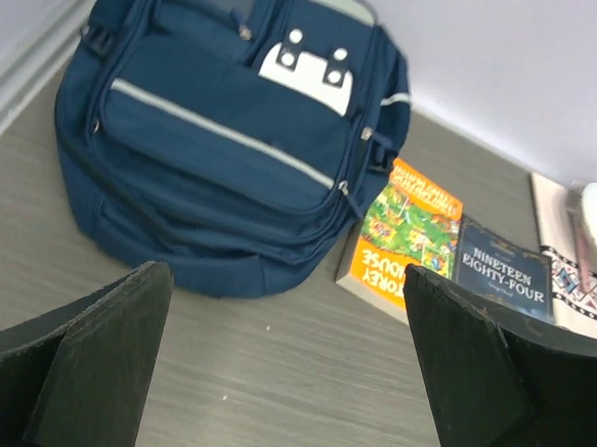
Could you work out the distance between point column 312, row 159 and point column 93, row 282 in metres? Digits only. 0.229
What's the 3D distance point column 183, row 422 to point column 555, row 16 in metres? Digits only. 0.632
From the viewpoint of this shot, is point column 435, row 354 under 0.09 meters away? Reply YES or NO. NO
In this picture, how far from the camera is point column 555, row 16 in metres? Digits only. 0.515
